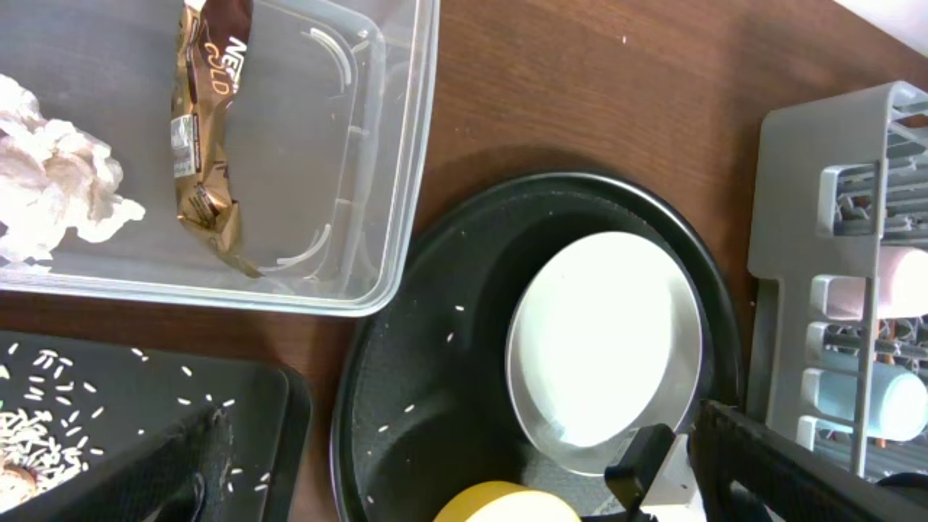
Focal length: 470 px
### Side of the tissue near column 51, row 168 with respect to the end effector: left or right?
left

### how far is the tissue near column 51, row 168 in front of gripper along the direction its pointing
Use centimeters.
13.2

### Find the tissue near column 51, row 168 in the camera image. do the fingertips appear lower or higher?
lower

